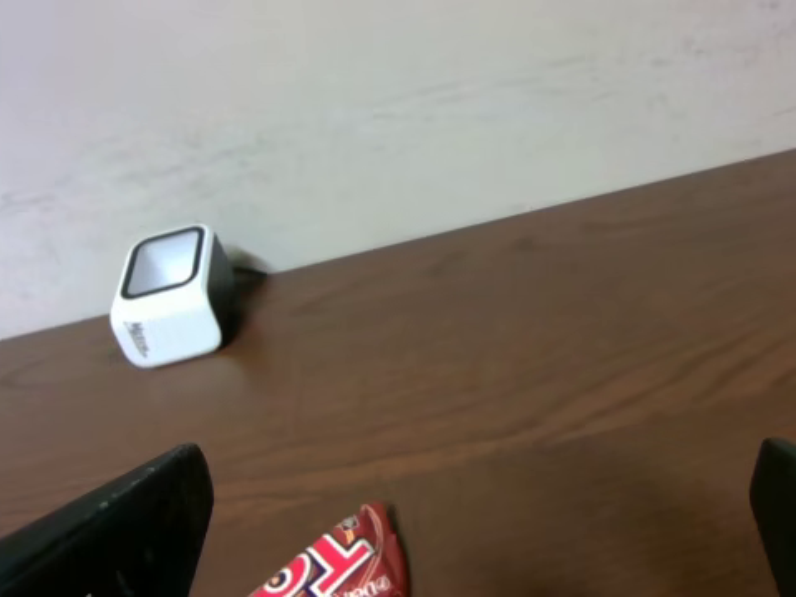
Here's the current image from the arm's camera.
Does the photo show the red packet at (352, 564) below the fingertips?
Yes.
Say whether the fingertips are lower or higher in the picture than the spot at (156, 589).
In the picture, the fingertips appear higher than the spot at (156, 589).
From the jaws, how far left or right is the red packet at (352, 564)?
Maybe 5.8 centimetres to the left.
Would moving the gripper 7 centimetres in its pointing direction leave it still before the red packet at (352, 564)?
Yes.
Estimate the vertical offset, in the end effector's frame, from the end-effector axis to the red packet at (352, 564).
Go 14.9 centimetres down.
